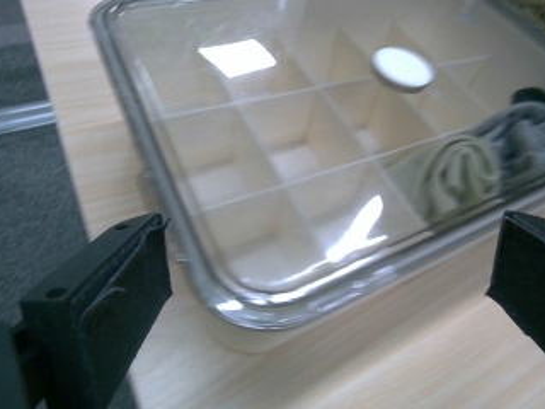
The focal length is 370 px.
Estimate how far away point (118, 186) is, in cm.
22.8
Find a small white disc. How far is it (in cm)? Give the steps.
Location: (401, 65)
Opposite edges: (377, 52), (426, 83)
Apparent size = √((426 − 377)² + (83 − 52)²) = 58 px
Real size ≈ 3.3 cm
Depth = focal length × real size / apparent size = 370 × 3.3 / 58 = 21.1 cm
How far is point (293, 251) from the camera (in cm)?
20.1
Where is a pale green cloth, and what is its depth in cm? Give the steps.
Location: (447, 176)
Opposite edges: (405, 195), (494, 153)
Apparent size = √((494 − 405)² + (195 − 153)²) = 98 px
Real size ≈ 4.9 cm
Depth = focal length × real size / apparent size = 370 × 4.9 / 98 = 18.5 cm
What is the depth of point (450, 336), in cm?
21.1
